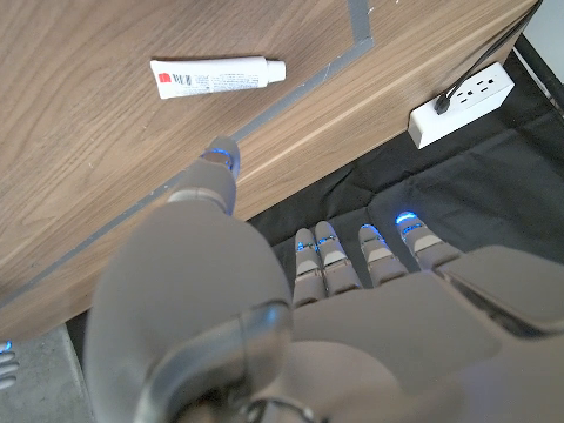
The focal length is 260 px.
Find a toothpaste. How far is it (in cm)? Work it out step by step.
Pixel: (197, 76)
Endpoints: (156, 79), (285, 74)
Apparent span = √((285 − 156)² + (79 − 74)²) = 129 px
True span ≈ 11.9 cm
Depth = focal length × true span / apparent span = 260 × 11.9 / 129 = 24.0 cm
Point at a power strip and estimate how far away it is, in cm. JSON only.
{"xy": [482, 93], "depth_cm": 41.9}
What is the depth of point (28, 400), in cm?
84.3
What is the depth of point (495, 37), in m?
0.364
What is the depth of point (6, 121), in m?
0.221
